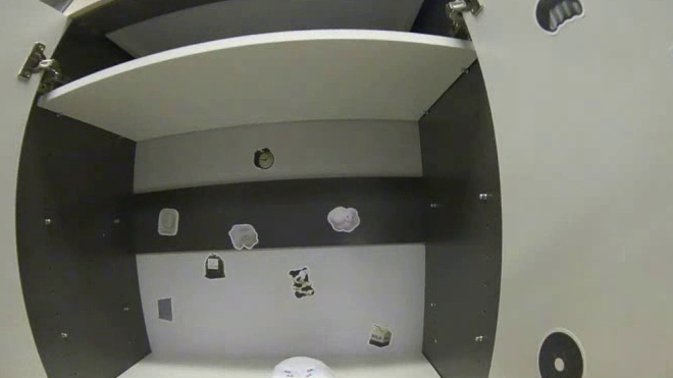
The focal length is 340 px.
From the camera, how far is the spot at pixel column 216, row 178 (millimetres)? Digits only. 522
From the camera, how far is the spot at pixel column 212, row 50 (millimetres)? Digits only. 293
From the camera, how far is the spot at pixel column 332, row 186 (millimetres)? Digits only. 527
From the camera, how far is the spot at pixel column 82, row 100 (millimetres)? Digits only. 313
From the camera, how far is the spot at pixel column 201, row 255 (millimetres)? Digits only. 497
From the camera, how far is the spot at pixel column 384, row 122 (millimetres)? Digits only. 552
